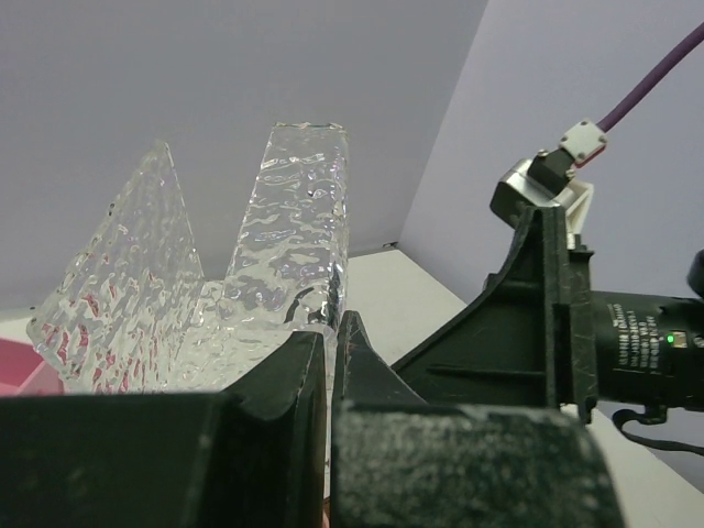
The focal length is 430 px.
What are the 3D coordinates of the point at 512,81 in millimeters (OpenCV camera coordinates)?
(287, -331, 759)

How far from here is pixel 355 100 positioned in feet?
2.350

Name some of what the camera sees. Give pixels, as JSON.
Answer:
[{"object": "clear box", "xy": [293, 220]}]

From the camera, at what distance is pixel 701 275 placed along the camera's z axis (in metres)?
0.195

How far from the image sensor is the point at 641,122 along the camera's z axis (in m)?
0.622

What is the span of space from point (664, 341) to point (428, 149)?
764 mm

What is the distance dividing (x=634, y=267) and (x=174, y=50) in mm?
712

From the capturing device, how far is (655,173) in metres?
0.620

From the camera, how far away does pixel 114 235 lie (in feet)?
0.512

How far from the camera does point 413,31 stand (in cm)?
70.5

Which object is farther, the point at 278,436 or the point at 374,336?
the point at 374,336

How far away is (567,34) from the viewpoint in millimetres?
679

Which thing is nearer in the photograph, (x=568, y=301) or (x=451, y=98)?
(x=568, y=301)

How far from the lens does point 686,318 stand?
0.654 ft

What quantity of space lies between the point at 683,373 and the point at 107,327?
24.1 centimetres

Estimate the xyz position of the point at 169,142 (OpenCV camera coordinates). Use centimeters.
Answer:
(-23.9, -16.8, 57.1)

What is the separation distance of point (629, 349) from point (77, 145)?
0.577m

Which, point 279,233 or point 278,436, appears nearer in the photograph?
point 278,436
